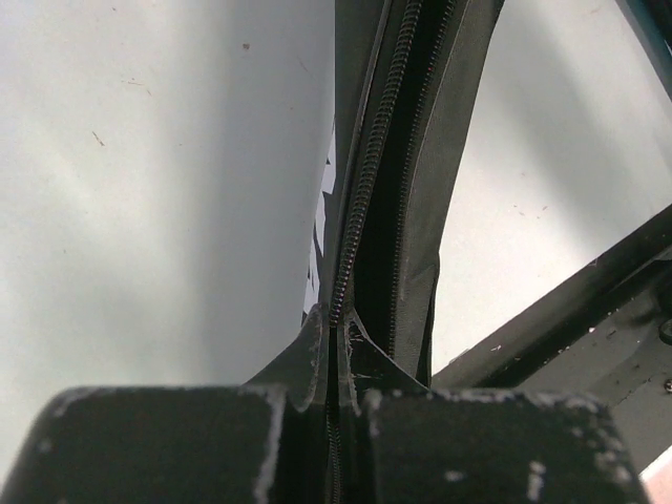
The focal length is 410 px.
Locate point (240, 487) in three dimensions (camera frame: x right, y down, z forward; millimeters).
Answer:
(-7, 17, 29)

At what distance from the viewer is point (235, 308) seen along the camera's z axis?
25.2 cm

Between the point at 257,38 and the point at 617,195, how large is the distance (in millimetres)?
289

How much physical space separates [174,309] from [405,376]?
0.638ft

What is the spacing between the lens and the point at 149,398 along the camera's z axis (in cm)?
3.4

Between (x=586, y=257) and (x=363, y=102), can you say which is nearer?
(x=363, y=102)

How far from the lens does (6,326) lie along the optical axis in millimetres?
225

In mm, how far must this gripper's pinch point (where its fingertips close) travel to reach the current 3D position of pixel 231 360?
130

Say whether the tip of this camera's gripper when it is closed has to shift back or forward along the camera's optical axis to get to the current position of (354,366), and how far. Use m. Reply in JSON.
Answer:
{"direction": "back", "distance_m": 0.059}

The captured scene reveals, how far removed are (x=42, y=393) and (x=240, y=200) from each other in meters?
0.156

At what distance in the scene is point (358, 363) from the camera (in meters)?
0.093

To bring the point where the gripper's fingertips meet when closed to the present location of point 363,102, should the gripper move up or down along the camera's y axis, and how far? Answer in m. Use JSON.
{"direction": "up", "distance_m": 0.064}

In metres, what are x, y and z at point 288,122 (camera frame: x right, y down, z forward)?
(-0.032, -0.084, 0.259)

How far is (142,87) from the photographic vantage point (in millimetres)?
240

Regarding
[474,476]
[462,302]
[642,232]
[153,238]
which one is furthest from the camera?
[642,232]

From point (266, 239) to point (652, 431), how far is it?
1.078 feet

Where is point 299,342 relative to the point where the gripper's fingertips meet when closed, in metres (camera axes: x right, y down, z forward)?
(-0.009, 0.005, -0.042)

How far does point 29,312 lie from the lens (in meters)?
0.227

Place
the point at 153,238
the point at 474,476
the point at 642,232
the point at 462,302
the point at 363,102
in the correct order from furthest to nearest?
1. the point at 642,232
2. the point at 462,302
3. the point at 153,238
4. the point at 363,102
5. the point at 474,476

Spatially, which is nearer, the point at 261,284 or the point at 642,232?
the point at 261,284

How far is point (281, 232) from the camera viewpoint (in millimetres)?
258

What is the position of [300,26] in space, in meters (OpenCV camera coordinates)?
(-0.025, -0.146, 0.260)

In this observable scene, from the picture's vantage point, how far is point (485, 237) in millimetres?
292

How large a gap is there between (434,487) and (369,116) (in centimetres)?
11.1

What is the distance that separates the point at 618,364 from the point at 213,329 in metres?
0.300

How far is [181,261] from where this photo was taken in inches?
9.65

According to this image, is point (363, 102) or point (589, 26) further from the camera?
point (589, 26)
